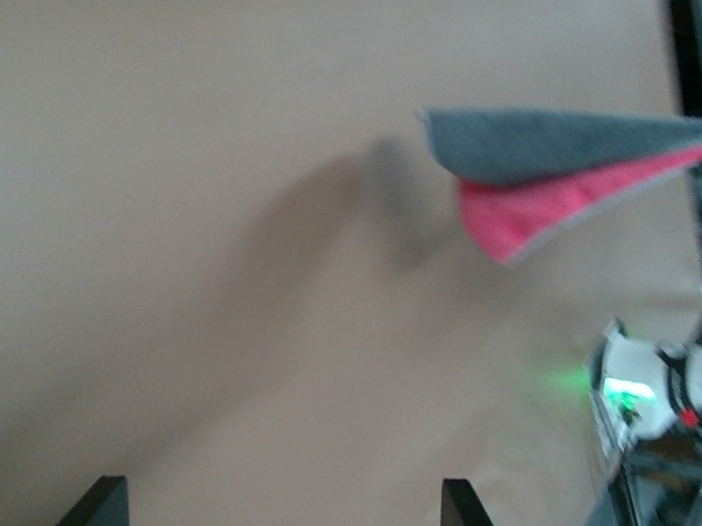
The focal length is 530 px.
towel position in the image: 577,173
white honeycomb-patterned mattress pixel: Not in view.
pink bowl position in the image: Not in the image.
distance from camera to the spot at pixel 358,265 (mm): 633
